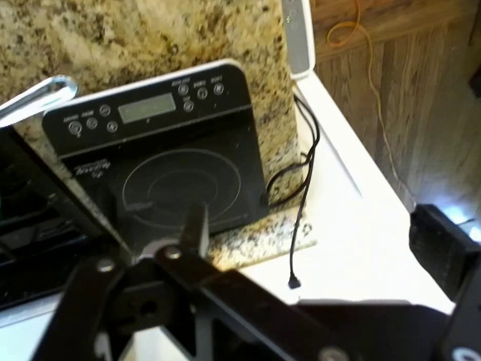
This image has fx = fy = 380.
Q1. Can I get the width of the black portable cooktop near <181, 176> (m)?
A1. Around 0.28 m across.

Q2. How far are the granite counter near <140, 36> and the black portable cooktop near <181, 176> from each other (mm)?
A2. Best guess: 216 mm.

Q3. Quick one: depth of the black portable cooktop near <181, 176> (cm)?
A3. It's roughly 62 cm from the lens.

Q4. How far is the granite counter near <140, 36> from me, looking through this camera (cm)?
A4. It's 53 cm away.

